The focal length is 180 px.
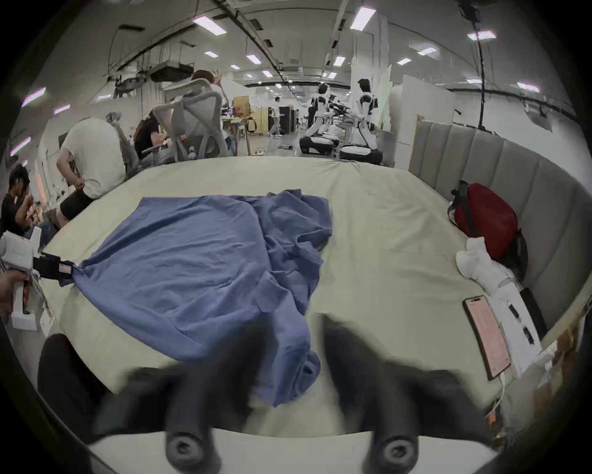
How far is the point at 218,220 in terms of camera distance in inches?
14.93

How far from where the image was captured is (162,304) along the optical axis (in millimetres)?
197

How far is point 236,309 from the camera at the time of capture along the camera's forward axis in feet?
0.673

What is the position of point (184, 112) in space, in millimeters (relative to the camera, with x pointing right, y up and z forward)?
(-708, 790, 780)

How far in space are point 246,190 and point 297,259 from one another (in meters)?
0.348

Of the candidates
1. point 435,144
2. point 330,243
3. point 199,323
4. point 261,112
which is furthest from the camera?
point 261,112

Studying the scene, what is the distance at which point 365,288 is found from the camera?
0.249 m

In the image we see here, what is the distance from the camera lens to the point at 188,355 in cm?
14.8

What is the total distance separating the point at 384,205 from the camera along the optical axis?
47.4cm

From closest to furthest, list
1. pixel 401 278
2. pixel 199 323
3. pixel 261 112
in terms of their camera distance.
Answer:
1. pixel 199 323
2. pixel 401 278
3. pixel 261 112

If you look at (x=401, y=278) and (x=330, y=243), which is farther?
(x=330, y=243)

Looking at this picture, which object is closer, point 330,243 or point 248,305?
point 248,305

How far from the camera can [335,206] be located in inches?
17.96

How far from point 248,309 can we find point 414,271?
286 mm

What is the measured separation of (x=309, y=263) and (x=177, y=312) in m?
0.207

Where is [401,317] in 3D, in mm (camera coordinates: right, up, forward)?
(150, -114, 203)

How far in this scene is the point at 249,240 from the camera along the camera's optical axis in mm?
311

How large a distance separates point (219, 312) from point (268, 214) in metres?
0.228

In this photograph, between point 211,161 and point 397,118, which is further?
point 397,118

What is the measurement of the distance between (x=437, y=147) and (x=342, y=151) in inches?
84.73

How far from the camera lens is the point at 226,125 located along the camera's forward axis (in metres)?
1.264

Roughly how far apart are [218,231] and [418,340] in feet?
1.311

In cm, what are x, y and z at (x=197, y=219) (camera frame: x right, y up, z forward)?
(-24.0, 4.2, 38.4)
